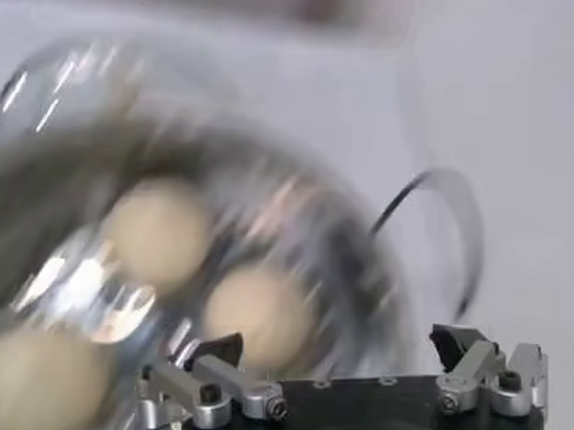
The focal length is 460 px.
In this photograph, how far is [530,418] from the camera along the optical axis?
0.452ft

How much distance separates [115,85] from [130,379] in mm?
435

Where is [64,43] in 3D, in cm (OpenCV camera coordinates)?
(-29.9, -23.0, 63.9)

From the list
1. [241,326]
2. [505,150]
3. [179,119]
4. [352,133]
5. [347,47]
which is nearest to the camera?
[241,326]

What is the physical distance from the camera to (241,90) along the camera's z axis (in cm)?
65.3

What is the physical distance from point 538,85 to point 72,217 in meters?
0.51

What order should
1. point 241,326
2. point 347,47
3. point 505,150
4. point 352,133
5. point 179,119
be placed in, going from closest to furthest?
point 241,326 < point 179,119 < point 505,150 < point 352,133 < point 347,47

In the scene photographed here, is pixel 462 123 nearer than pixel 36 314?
No

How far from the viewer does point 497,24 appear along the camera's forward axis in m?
0.56

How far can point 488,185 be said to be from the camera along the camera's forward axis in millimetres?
566

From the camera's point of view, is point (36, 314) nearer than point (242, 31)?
Yes

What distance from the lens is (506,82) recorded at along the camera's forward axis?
1.832 ft

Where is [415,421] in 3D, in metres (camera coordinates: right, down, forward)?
(0.041, 0.065, 0.140)

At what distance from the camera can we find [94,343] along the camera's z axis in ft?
1.01

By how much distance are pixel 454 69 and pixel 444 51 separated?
0.03 metres

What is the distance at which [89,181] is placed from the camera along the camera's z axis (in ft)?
1.12

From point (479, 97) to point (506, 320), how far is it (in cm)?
28.7

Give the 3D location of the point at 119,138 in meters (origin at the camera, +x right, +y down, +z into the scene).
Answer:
(-0.119, -0.054, 0.335)

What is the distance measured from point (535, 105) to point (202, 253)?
0.44m

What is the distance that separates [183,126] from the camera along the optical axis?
0.34 m

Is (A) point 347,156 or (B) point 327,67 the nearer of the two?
(A) point 347,156

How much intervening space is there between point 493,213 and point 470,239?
0.139 feet

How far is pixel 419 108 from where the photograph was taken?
2.229 feet
